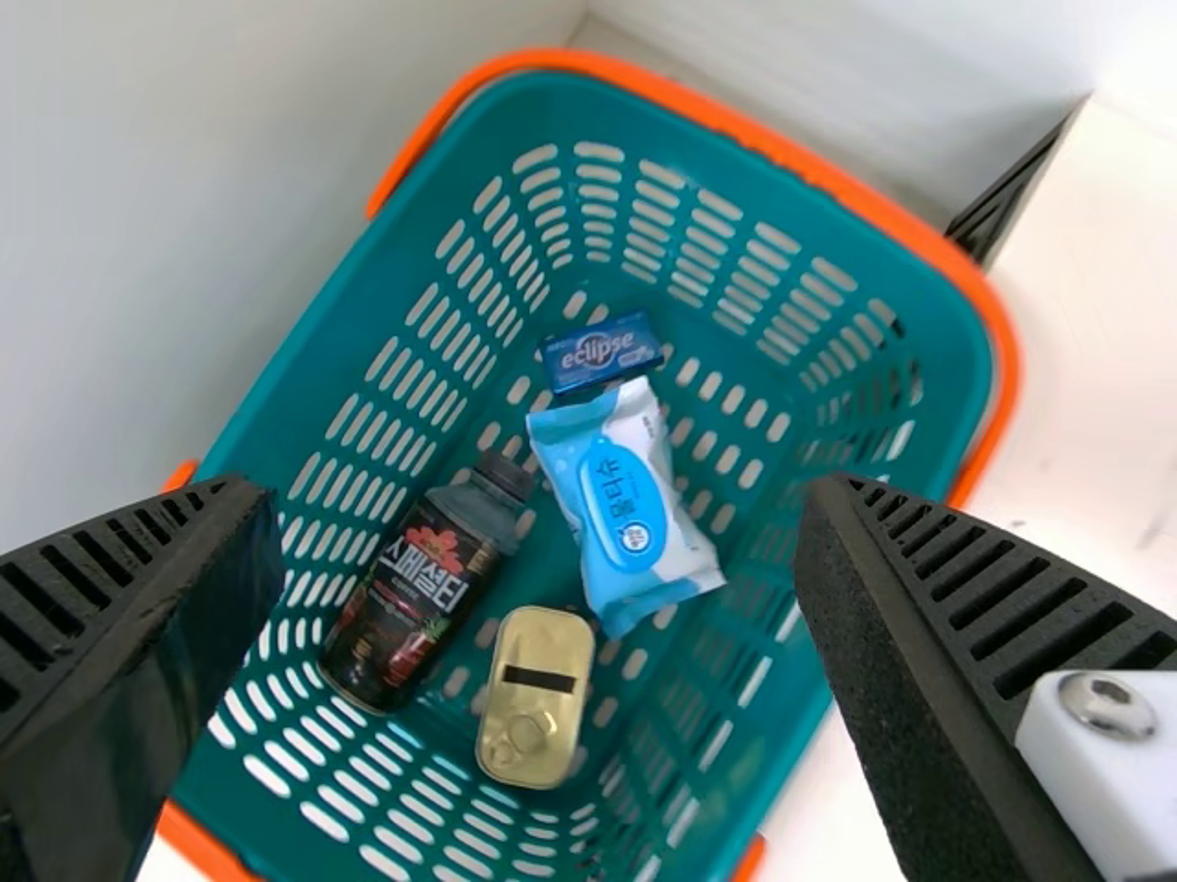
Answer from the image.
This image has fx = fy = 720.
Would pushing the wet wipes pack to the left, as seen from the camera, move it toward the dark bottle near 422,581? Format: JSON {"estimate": "yes"}
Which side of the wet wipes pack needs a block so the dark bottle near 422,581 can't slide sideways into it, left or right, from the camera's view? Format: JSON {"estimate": "left"}
